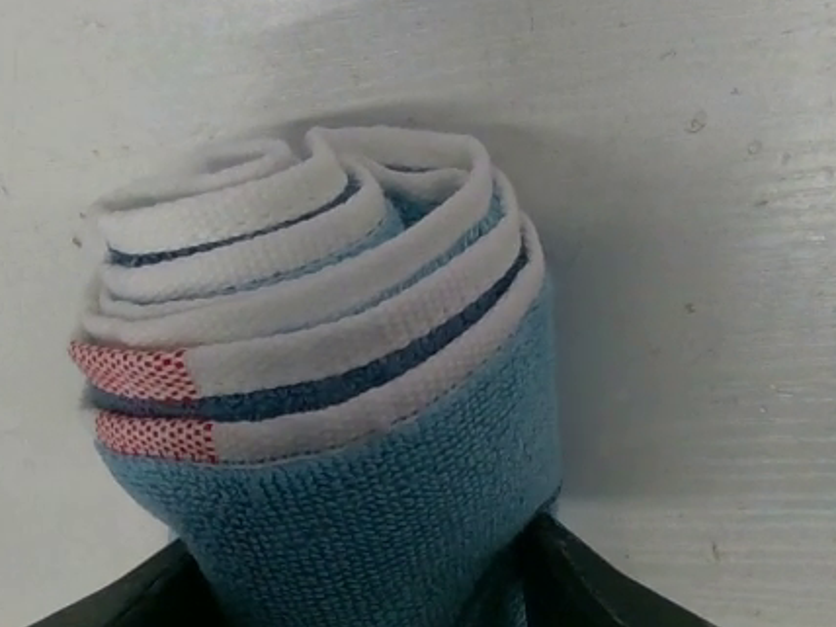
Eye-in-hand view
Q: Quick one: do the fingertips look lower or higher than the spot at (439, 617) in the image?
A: higher
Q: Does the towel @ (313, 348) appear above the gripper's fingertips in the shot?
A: yes
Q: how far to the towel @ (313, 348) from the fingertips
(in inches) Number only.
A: 2
